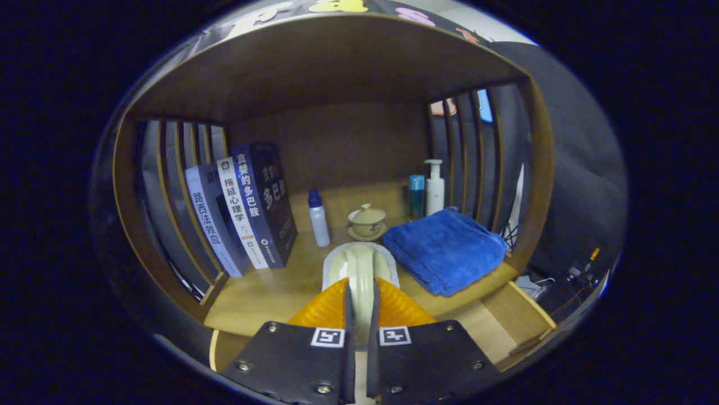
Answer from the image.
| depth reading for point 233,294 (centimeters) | 24 |
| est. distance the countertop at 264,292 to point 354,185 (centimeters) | 35 |
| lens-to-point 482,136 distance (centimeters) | 28 |
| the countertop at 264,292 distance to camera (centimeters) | 25 |
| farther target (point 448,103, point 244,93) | point 448,103 |
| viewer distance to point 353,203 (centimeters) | 49 |
